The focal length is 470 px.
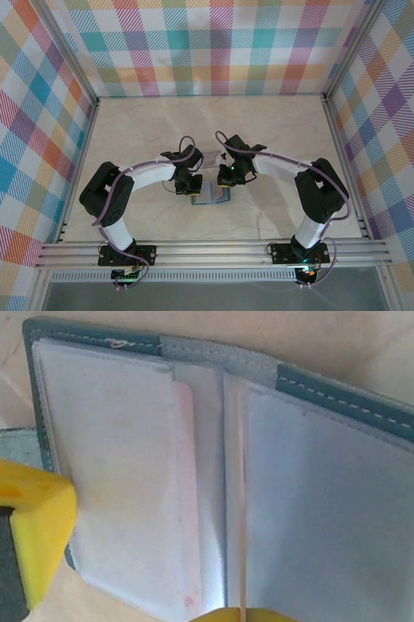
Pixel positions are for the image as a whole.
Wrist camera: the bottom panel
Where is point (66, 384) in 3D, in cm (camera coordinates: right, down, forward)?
(-4.4, -2.6, 15.0)

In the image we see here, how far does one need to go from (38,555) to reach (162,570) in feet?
0.13

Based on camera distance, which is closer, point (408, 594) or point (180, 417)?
point (408, 594)

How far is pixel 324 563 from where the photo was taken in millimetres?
120

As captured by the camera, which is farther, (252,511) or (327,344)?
(252,511)

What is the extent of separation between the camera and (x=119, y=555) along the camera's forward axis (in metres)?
0.17

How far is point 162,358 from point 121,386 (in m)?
0.02

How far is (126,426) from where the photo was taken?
142mm

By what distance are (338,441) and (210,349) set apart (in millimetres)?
41

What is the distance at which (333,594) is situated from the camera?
121mm

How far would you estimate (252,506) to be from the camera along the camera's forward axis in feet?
0.42

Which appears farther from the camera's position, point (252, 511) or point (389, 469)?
point (252, 511)

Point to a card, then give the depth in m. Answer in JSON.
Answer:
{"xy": [242, 528], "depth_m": 0.128}

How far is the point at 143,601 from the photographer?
17.0 centimetres

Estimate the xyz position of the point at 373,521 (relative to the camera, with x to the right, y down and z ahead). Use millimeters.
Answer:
(39, 13, 107)

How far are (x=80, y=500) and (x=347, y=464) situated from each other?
0.10 m

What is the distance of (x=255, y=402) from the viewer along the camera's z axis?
0.12m

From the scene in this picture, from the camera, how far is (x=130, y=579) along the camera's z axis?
17.0 cm
